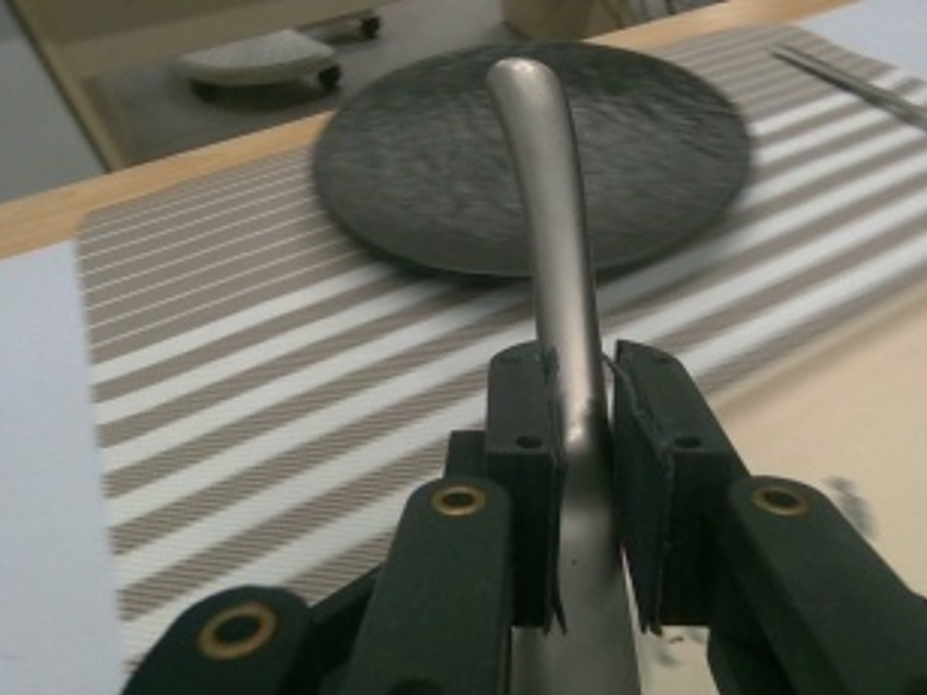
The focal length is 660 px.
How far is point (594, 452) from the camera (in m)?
0.098
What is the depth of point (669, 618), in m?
0.081
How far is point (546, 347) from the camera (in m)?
0.113
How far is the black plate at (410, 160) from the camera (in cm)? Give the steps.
Actual span ~ 19.7 cm
Opposite edges: (314, 159), (747, 159)
Apparent span = 747 - 314 = 433 px
Distance = focal length * actual span / apparent span = 660 * 19.7 / 433 = 30.0 cm
